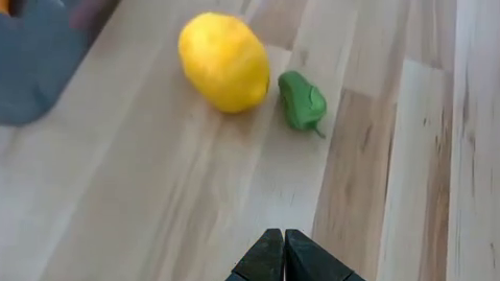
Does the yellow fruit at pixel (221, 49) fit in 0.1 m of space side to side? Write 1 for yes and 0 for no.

1

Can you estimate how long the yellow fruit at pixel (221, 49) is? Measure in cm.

6.5

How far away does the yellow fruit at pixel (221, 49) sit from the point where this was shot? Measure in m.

0.190

